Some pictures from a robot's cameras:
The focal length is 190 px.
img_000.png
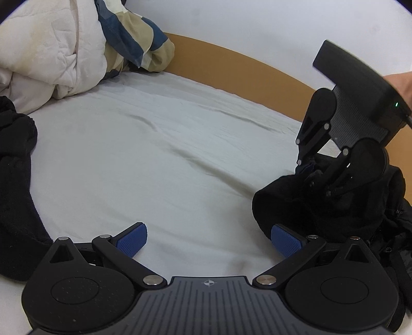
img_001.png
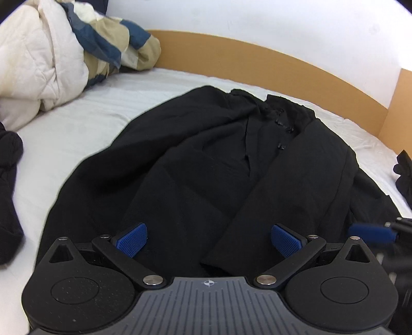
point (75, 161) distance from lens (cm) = 23
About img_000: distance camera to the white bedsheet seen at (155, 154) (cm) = 29
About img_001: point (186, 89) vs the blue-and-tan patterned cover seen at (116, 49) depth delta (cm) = 18
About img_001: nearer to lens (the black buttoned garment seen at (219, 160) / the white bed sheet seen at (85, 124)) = black buttoned garment
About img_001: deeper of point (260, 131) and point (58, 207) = point (260, 131)
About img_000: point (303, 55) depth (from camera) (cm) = 79
